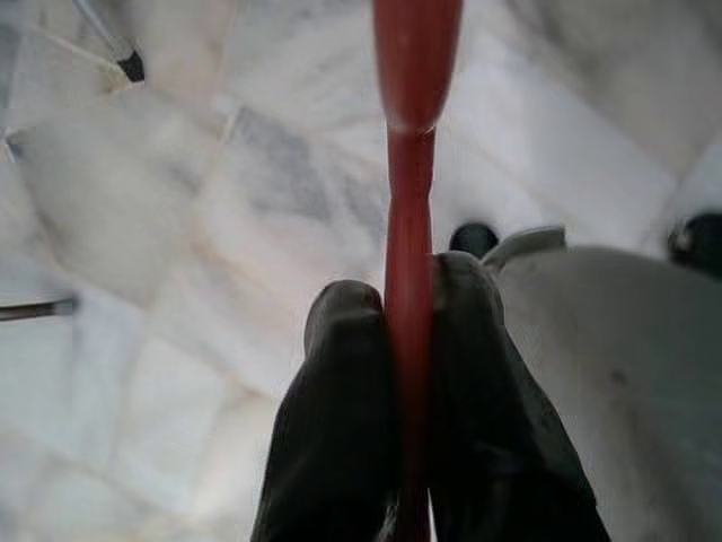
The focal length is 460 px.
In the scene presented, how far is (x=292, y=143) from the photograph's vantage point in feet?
2.023

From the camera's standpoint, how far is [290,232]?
0.636 m

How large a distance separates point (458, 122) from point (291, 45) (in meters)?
0.243

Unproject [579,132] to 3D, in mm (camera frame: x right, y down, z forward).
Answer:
(261, -169, 555)

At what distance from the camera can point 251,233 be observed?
25.45 inches

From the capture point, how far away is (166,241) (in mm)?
673

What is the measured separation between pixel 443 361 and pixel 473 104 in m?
0.565

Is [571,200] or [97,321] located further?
[97,321]

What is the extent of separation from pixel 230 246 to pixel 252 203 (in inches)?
2.78

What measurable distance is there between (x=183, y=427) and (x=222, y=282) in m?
0.255

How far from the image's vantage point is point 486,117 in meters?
0.570

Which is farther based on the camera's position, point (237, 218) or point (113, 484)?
point (113, 484)

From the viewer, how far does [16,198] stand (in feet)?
2.362

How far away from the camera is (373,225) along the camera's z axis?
0.614 meters

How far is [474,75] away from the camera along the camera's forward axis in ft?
1.856

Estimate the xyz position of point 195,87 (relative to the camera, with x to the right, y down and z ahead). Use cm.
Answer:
(-23.7, -25.4, 62.7)

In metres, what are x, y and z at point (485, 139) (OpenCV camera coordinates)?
(0.150, -0.165, 0.573)

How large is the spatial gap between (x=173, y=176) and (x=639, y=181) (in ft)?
2.037

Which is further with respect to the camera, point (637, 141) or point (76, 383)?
point (76, 383)

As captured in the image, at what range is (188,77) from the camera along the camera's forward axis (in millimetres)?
626

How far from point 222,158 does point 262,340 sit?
26.6 centimetres
